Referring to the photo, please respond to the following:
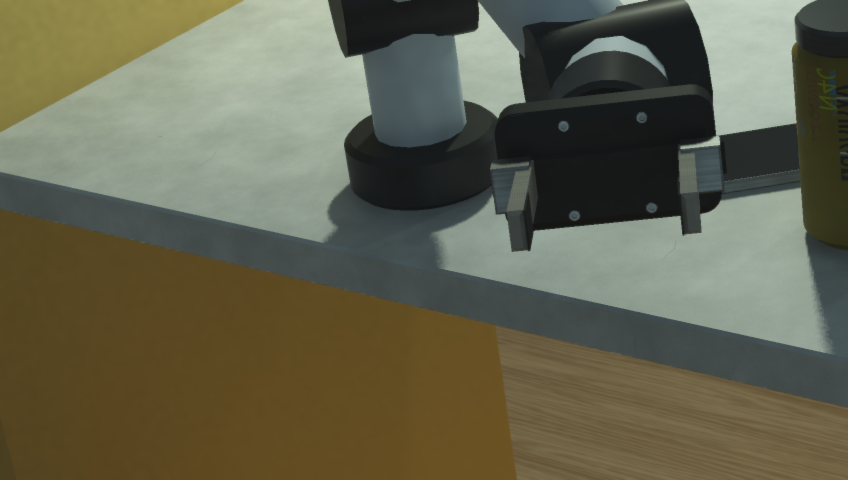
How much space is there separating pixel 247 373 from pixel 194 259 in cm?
12.6

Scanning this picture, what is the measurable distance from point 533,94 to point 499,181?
0.620ft

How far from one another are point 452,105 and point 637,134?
0.392m

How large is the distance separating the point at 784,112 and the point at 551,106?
462 mm

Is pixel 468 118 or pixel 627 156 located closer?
pixel 627 156

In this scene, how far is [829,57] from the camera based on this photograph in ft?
3.808

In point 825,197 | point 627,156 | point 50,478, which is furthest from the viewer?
point 50,478

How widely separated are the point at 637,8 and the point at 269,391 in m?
0.806

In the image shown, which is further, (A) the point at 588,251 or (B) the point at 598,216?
(A) the point at 588,251

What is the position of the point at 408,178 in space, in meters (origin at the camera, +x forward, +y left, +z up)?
(1.320, 0.009, 0.037)

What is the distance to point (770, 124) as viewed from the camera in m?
1.375

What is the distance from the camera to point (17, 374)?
5.239 feet

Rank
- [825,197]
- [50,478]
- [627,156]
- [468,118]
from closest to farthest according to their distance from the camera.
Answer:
1. [627,156]
2. [825,197]
3. [468,118]
4. [50,478]

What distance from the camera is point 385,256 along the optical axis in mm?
1283

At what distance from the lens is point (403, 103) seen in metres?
1.320

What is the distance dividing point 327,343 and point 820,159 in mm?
768

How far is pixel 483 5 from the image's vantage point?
1.132 meters

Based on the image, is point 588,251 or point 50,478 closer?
point 588,251

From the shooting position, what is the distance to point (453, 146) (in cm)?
132.5

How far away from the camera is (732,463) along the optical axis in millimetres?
2468

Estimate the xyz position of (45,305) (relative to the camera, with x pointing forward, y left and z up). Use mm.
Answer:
(1608, 278, -48)

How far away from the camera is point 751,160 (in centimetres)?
131.2

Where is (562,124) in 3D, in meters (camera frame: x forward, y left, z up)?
(0.952, -0.060, 0.050)
